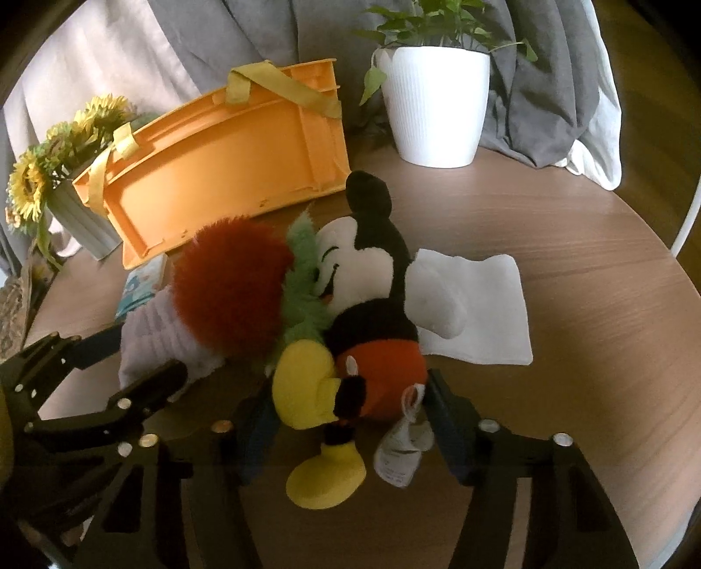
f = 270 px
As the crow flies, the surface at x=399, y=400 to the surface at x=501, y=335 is 3.1 in.
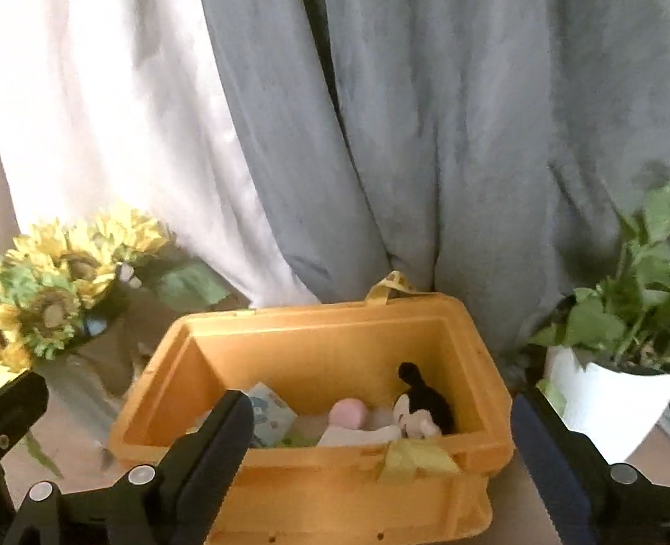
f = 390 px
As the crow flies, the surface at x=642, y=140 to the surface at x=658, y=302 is 6.1 in.
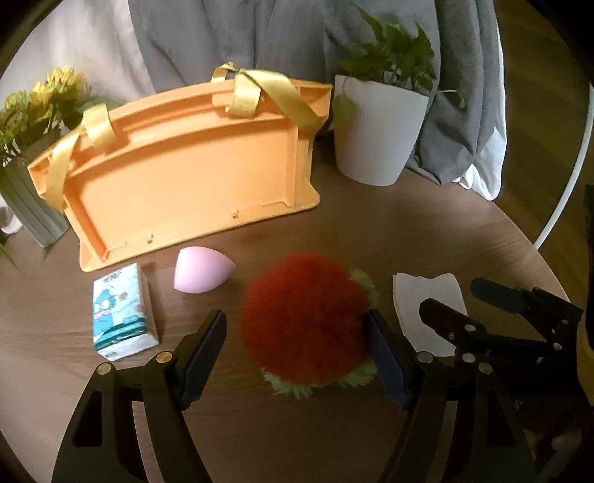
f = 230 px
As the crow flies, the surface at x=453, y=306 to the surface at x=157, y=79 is 22.0 in.
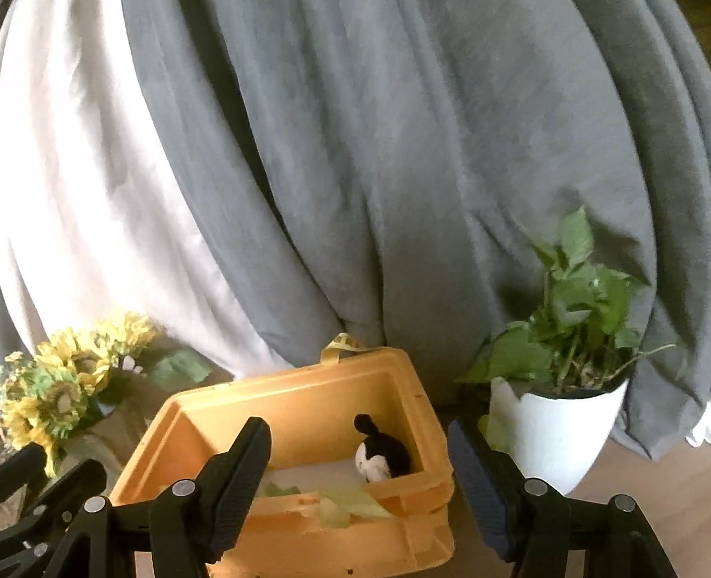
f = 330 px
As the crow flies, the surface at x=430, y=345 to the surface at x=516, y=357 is 6.3 in.
